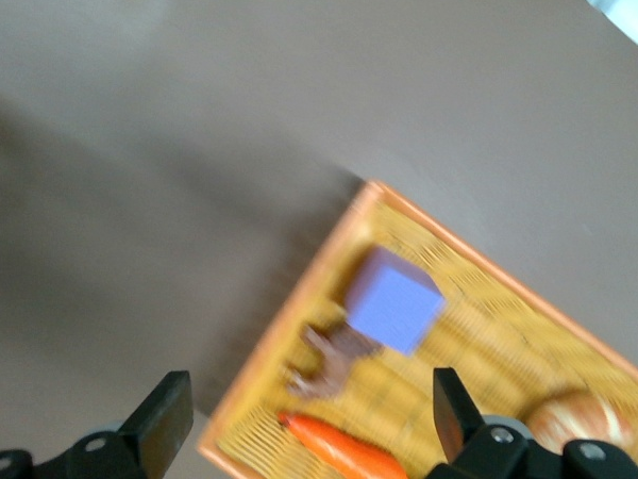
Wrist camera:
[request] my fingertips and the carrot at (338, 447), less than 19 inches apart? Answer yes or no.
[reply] yes
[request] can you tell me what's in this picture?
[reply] a yellow woven basket on a plain grey surface holds a purple block, a carrot, a brown toy-like figure and a piece of bread, with black gripper jaws at the bottom edge.
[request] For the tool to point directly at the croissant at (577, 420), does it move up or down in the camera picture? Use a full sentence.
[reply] Judging by the wrist camera, the tool tip reaches alignment with the croissant at (577, 420) by moving down.
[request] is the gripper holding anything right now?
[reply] no, there's nothing held between the two black jaws.
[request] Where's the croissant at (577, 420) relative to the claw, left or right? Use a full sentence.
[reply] In this image, the croissant at (577, 420) sits on the gripper's right.
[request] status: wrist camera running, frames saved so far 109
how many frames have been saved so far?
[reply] 109 frames
